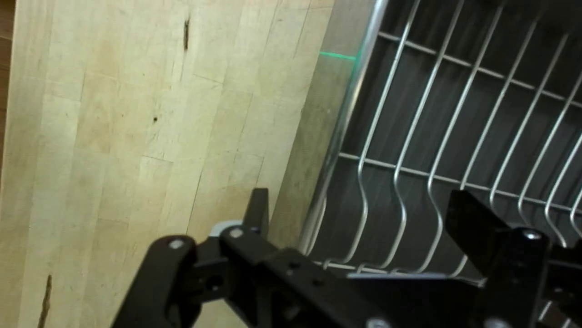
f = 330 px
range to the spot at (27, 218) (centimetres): 25.7
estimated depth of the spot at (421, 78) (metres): 0.235
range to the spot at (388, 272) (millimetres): 270
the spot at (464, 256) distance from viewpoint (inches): 11.5
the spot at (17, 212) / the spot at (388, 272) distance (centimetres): 29.1
